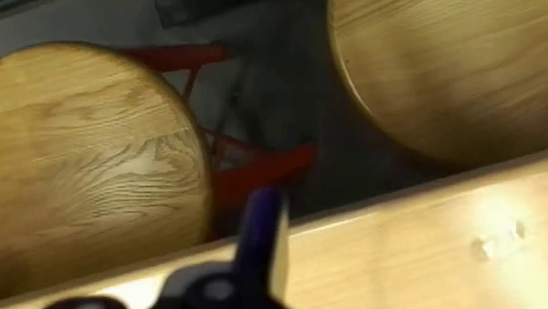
<question>From where this photo was taken, how far away is the spot at (211,33)?</question>
<answer>1.49 m</answer>
<question>From this vantage point, how far off is the spot at (278,129)?</question>
<answer>1.49 m</answer>
<question>depth from camera for the spot at (175,25)</question>
<answer>1.50 m</answer>
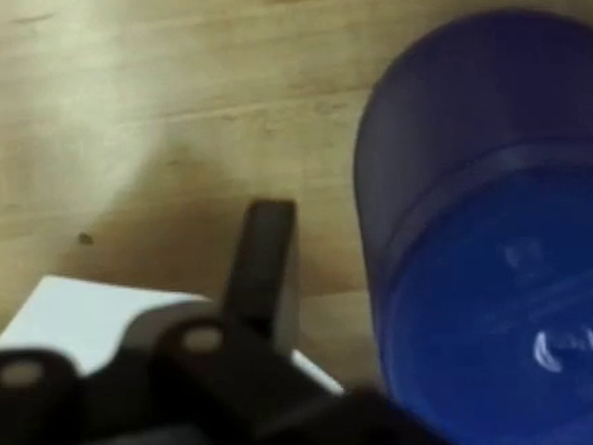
<question>From where this photo was taken, how far away is the spot at (339,212)?</question>
<answer>0.26 m</answer>
<question>From this vantage point, how far off is the spot at (532,72)?</question>
<answer>0.20 m</answer>
<question>depth from camera for the spot at (120,178)</question>
<answer>0.26 m</answer>
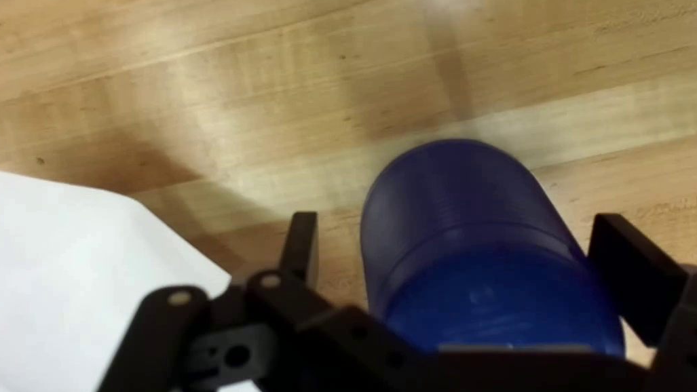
<question>From where this photo was taken, how far away is the spot at (391,11)?</question>
<answer>0.20 m</answer>
<question>From this vantage point, how far off is the spot at (224,199)?</question>
<answer>0.22 m</answer>
<question>depth from camera for the spot at (39,376)</question>
<answer>0.26 m</answer>
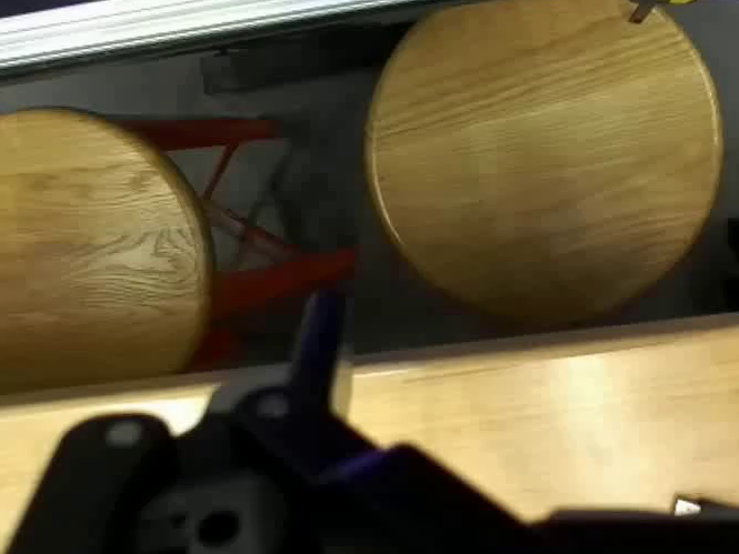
<question>From where this photo was taken, how far away is the spot at (369,553)?</question>
<answer>0.09 m</answer>
<question>From this vantage point, how far off is the spot at (407,132)?</question>
<answer>0.77 m</answer>
<question>depth from camera for the spot at (638,31)</question>
<answer>0.72 m</answer>
